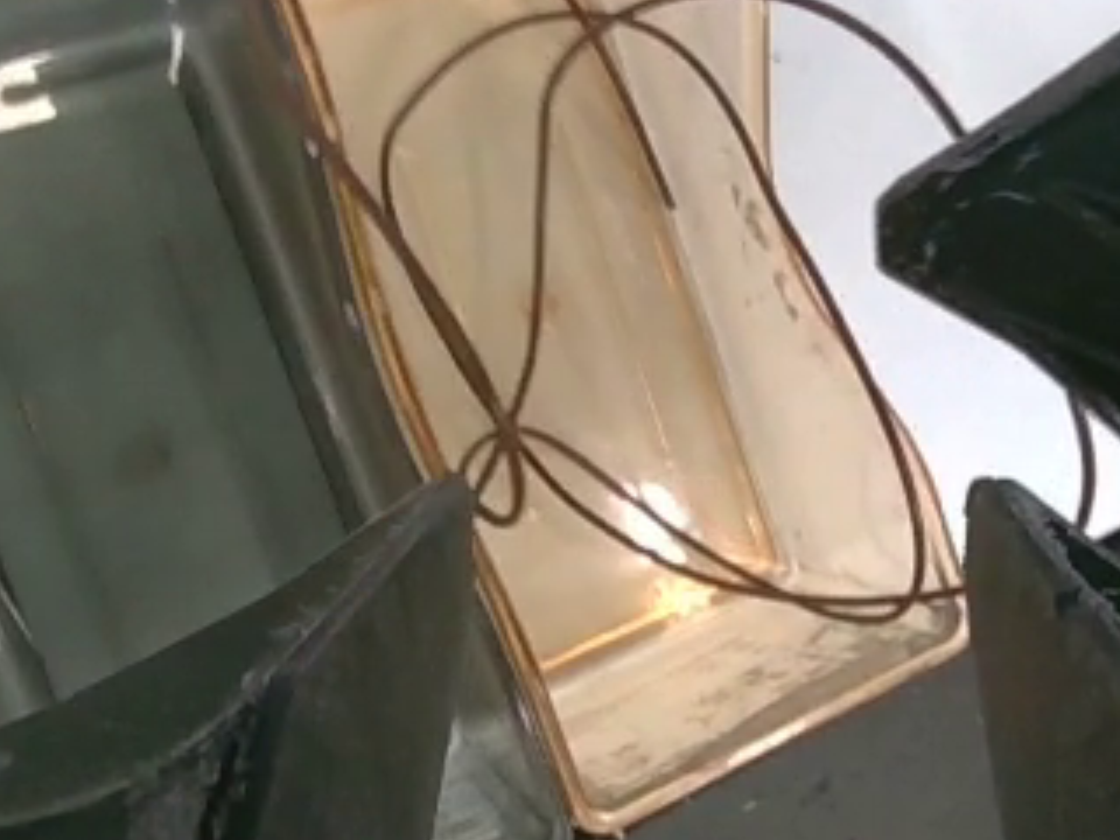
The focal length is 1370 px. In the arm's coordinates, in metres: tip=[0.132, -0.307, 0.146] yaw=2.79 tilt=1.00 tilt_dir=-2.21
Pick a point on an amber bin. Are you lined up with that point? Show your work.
Amber bin: pixel (698, 376)
Going straight down, the gripper lands at: (444, 477)
Gap right in the picture ~ 0.055 m
Gap up in the picture ~ 0.021 m
Picture right, in the arm's axes = (cos(yaw), sin(yaw)) = (cos(2.79), sin(2.79)) = (-0.939, 0.344)
Picture up, in the arm's axes = (-sin(yaw), cos(yaw)) = (-0.344, -0.939)
Move = gap right * picture right + gap up * picture up = 0.055 * (-0.939, 0.344) + 0.021 * (-0.344, -0.939) = (-0.059, -0.001) m
Target = tip + move = (0.132, -0.307) + (-0.059, -0.001) = (0.073, -0.308) m
Length of the move = sqrt((-0.059)**2 + (-0.001)**2) = 0.059 m
Lined up (within 0.02 m)? 0.059 >= 0.02, so no
